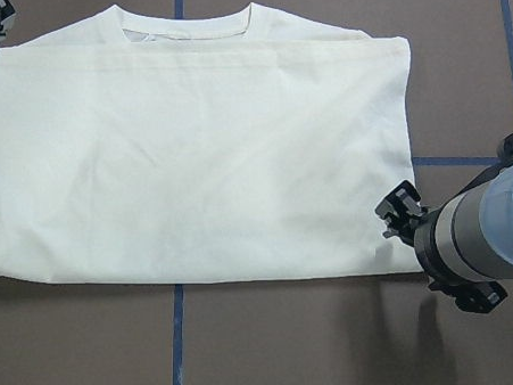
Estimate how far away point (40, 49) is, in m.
0.937
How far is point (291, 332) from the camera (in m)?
0.830
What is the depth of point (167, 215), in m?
0.861
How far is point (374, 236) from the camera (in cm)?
86.1
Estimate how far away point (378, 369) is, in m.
0.823
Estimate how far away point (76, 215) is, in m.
0.852
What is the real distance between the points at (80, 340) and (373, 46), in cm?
48.4
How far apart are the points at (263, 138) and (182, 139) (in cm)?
9.1
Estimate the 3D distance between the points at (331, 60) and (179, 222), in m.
0.275
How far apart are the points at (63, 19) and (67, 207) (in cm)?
26.7
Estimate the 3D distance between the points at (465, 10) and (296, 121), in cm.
27.5
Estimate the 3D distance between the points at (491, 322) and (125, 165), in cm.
42.7
